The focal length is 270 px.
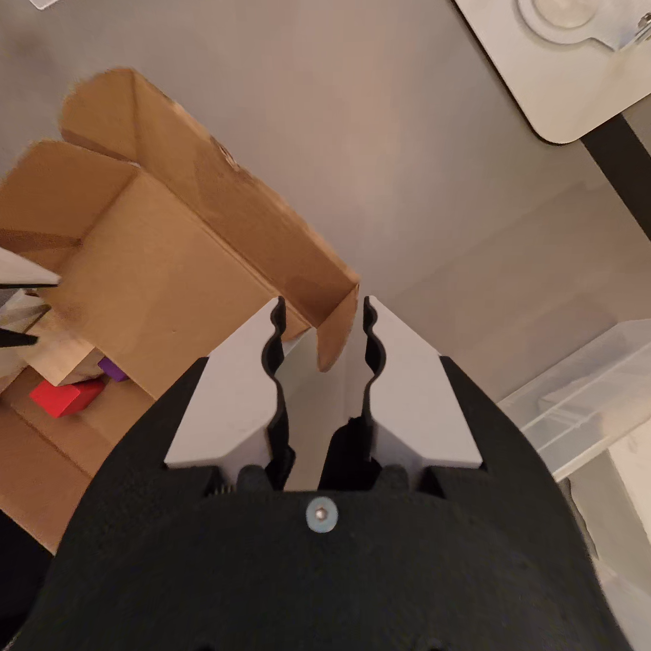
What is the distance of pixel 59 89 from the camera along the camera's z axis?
22.5cm

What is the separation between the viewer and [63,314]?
17.5 centimetres

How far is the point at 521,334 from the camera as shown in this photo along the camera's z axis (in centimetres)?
24.3

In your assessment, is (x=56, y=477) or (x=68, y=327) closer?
(x=68, y=327)

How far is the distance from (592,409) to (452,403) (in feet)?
0.527

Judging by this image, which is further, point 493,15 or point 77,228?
point 493,15

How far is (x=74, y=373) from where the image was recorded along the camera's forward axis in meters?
0.189

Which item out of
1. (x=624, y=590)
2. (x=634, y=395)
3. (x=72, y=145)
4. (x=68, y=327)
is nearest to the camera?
(x=72, y=145)

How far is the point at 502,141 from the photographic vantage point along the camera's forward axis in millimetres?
245

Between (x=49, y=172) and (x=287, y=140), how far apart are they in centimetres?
16.7

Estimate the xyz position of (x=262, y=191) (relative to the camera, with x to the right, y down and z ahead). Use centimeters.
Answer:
(-3.4, -7.1, 14.6)

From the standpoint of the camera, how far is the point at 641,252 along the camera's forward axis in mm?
250

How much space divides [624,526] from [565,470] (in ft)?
0.459

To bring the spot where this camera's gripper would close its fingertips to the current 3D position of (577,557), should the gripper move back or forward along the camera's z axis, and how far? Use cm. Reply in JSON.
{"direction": "back", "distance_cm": 10.5}

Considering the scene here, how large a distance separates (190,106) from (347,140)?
13.6 centimetres

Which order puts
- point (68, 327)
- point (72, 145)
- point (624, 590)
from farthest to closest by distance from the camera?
point (624, 590), point (68, 327), point (72, 145)

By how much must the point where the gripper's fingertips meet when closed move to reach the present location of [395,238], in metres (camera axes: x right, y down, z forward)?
(0.061, -0.062, 0.087)

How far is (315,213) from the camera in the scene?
0.773ft

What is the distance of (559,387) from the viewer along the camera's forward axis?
8.39 inches

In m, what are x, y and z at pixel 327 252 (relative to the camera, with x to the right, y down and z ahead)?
(0.001, -0.039, 0.147)

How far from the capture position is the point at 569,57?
0.805ft

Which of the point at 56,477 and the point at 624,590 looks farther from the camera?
the point at 624,590

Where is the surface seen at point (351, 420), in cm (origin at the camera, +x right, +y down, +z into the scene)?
(2.2, 8.1, 23.3)

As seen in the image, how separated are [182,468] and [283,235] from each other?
0.418 ft

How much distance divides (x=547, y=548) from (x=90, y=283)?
0.238 m

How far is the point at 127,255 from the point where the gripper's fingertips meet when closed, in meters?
0.133

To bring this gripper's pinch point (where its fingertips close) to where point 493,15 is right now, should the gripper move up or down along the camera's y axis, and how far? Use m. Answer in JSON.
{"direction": "up", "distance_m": 0.260}
